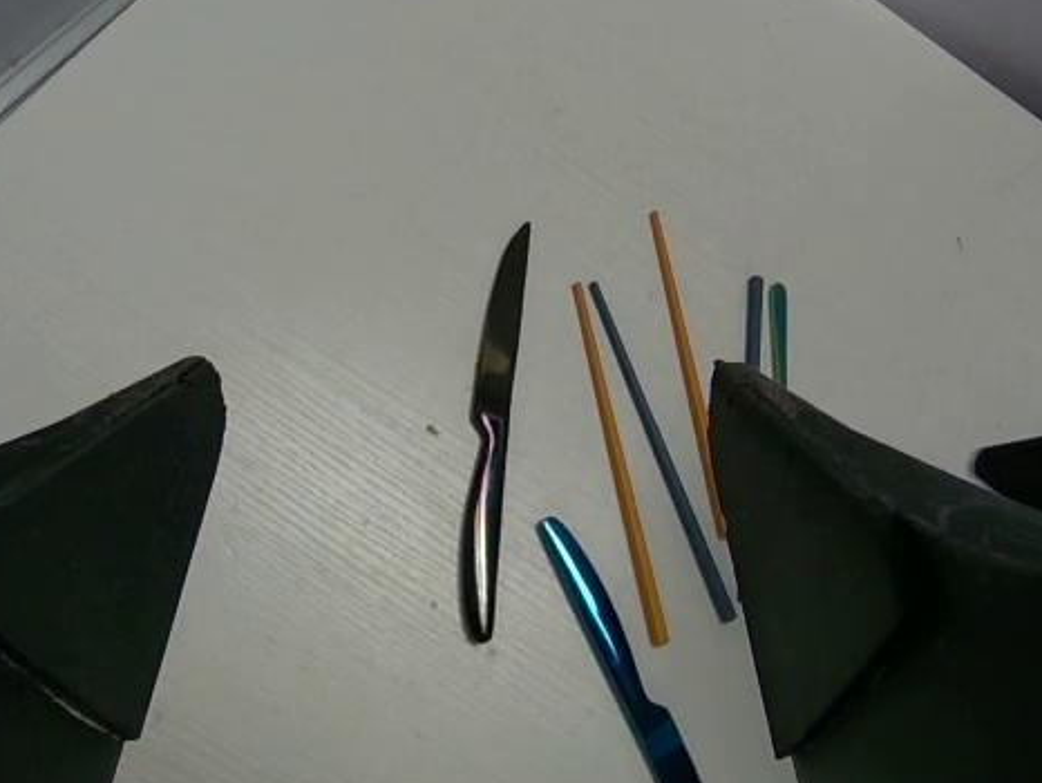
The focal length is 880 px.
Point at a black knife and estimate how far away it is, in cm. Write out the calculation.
Pixel: (506, 296)
Opposite edges: (470, 638), (507, 244)
Span in the image = sqrt((507 - 470)^2 + (638 - 244)^2) = 396 px
Actual span: about 19.9 cm
Distance from the camera = focal length * actual span / span in the image = 880 * 19.9 / 396 = 44.2 cm
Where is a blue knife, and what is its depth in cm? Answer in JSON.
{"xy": [651, 721], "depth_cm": 40.5}
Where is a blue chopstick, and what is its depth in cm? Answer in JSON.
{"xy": [692, 531], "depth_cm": 44.7}
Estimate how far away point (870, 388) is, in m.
0.525
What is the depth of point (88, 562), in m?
0.102
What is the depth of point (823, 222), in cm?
56.5
